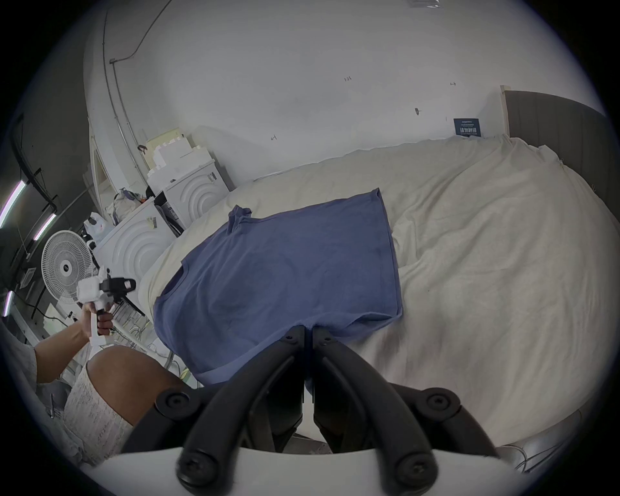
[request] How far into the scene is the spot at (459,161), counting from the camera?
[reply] approximately 0.41 m
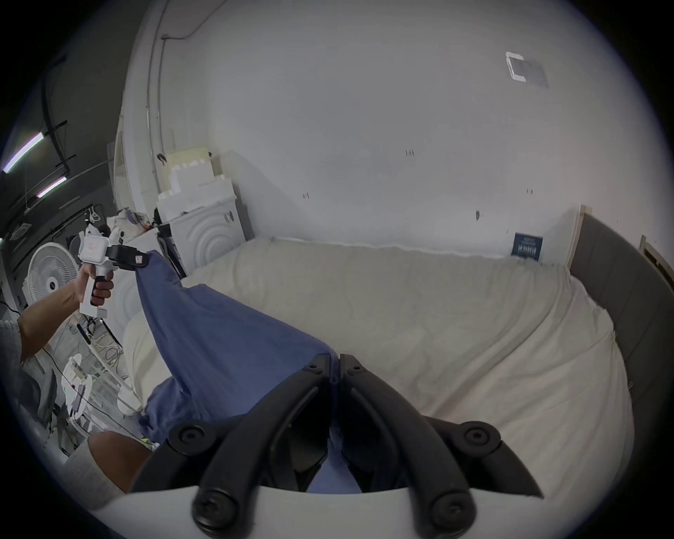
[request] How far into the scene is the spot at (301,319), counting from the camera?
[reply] approximately 0.58 m
